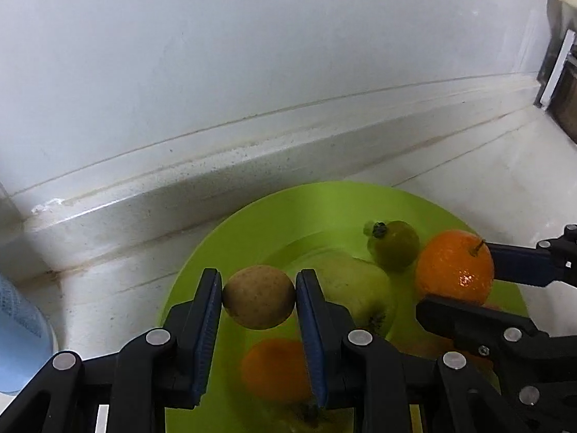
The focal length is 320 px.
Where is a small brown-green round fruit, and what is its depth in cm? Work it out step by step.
Position in the image: (260, 295)
Endpoints: (258, 265), (258, 329)
Apparent size = 329 - 265 = 64 px
Real size ≈ 2.5 cm
Distance = focal length * real size / apparent size = 320 * 2.5 / 64 = 12.5 cm
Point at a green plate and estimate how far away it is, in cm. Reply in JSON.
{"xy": [294, 225], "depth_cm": 19.8}
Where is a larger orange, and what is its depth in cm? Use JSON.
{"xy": [455, 265], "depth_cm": 11.8}
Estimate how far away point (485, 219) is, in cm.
22.1
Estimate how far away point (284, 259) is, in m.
0.188
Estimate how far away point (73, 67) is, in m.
0.122
